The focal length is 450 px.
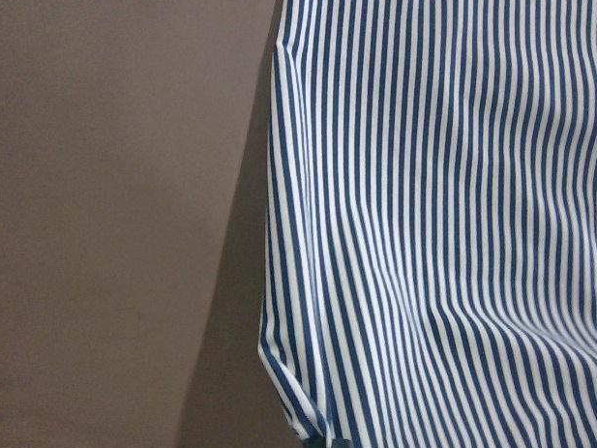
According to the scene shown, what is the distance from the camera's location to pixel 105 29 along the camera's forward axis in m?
0.23

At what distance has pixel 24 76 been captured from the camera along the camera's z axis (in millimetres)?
227

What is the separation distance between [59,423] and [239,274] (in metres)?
0.12

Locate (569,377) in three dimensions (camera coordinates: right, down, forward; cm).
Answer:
(14.3, 8.1, 23.7)

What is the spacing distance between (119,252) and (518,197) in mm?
218

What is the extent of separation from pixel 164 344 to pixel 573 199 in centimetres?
24.1

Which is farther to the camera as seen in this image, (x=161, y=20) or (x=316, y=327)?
(x=161, y=20)

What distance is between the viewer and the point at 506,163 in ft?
0.83

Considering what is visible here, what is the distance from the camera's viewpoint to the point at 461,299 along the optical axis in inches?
9.65

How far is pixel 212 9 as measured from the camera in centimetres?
23.6

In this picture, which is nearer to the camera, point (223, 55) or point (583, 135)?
point (223, 55)

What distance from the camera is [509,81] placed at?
0.835 feet

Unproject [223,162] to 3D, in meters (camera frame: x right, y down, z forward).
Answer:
(-0.039, -0.032, 0.235)

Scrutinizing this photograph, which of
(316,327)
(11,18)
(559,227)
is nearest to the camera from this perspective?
(316,327)

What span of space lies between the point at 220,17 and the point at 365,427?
0.21m

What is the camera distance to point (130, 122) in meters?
0.23

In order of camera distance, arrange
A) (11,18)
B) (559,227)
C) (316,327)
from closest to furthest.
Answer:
(316,327)
(11,18)
(559,227)

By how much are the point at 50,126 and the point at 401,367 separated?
213 mm

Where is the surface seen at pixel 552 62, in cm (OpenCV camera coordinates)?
(14.6, -9.3, 25.9)

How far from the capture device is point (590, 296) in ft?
0.83

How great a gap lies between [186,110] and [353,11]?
0.11 meters

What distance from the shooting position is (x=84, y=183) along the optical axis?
0.23m

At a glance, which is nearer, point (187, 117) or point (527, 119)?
point (187, 117)
